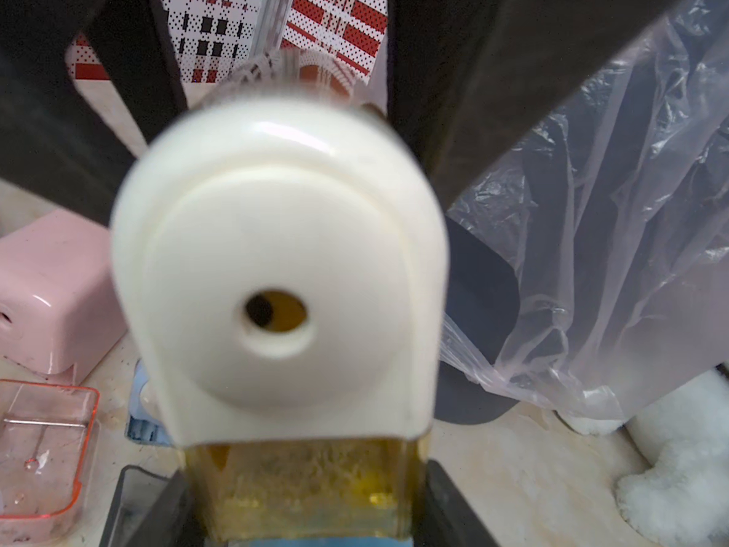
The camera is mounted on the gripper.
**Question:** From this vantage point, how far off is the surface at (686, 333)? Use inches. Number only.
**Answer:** 9.3

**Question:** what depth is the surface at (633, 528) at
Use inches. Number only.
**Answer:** 14.3

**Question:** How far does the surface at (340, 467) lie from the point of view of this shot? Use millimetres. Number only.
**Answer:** 70

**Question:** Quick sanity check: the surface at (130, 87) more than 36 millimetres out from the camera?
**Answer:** yes

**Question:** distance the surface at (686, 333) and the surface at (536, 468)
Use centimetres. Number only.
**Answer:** 17.3

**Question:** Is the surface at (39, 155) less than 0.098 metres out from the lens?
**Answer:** yes

